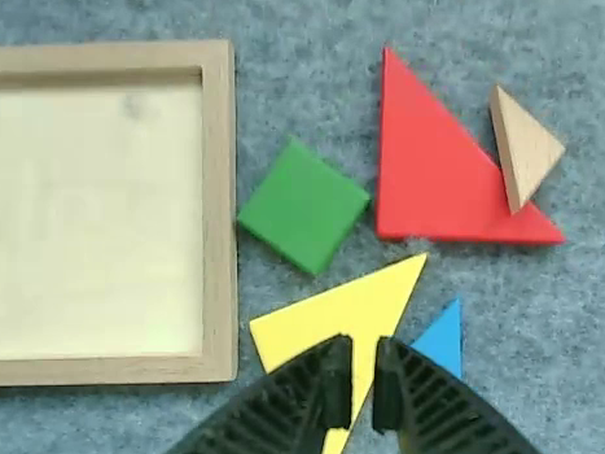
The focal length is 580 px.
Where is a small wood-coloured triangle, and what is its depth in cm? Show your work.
Location: (524, 145)
Endpoints: (497, 150), (555, 139)
Size in the image = √((555 - 497)² + (150 - 139)²) = 59 px
True size ≈ 2.1 cm
Depth = focal length · true size / size in the image = 580 · 2.1 / 59 = 20.6 cm
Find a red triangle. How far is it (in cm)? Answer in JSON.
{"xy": [432, 178], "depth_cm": 20.6}
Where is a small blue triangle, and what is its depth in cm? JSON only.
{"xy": [442, 339], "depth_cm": 20.3}
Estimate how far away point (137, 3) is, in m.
0.219
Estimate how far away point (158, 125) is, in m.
0.214
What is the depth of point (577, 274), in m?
0.213
